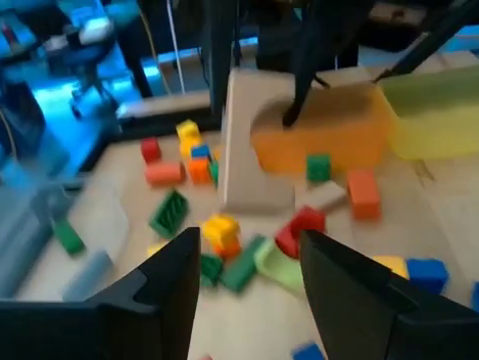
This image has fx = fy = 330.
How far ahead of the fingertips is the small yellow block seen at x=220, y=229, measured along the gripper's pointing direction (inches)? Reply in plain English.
Only counting the approach direction, the small yellow block seen at x=220, y=229 is forward of the fingertip plane by 9.8 inches.
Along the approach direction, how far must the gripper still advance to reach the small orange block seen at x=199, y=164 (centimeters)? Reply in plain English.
Looking down the gripper's axis, the fingertips are behind the small orange block seen at x=199, y=164 by 39.6 centimeters.
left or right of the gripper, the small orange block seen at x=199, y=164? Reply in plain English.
To reach the small orange block seen at x=199, y=164, the hand has to go left.
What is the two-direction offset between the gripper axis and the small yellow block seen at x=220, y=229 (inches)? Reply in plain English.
Aligning the claw with the small yellow block seen at x=220, y=229 in the tool frame takes 0.1 inches to the left and 4.8 inches down.
